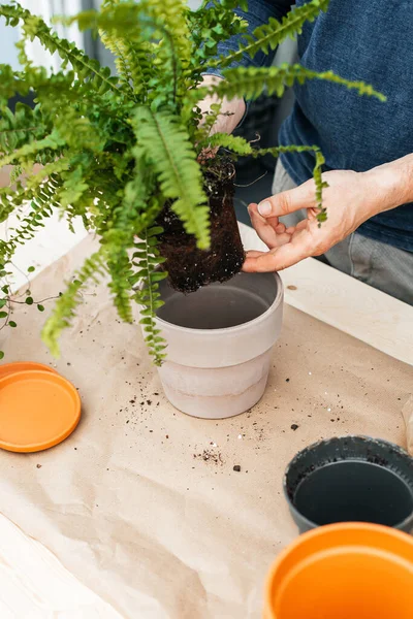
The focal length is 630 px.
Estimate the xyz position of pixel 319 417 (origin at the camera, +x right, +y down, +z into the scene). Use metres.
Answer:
(0.20, 0.19, 1.09)

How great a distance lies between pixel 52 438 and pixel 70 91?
56 cm

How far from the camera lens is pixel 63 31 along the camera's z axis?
2.46 m

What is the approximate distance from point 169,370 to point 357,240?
640 mm

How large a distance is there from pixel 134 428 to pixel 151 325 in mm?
301

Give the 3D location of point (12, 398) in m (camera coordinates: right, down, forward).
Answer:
(-0.34, 0.16, 1.11)

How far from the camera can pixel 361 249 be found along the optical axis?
145 centimetres

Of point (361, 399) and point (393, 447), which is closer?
point (393, 447)

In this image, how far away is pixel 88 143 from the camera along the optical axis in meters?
0.75

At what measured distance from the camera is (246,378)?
40.8 inches

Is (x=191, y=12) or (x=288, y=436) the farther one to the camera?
(x=288, y=436)

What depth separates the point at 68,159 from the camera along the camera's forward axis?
790 millimetres

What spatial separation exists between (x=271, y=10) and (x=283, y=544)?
1.06 m

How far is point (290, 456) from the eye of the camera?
3.34 feet

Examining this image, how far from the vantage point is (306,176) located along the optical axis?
4.81 ft

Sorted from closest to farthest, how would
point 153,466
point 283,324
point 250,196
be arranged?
point 153,466, point 283,324, point 250,196

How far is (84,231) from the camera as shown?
1.50 meters

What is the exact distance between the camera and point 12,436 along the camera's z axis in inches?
41.0

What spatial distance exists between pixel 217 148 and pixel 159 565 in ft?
2.07

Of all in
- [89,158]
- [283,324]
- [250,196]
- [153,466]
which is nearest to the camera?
[89,158]

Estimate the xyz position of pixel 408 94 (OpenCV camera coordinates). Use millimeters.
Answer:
(375, -400, 1170)

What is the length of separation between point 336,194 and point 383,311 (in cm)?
35

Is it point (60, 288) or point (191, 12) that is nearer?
point (191, 12)
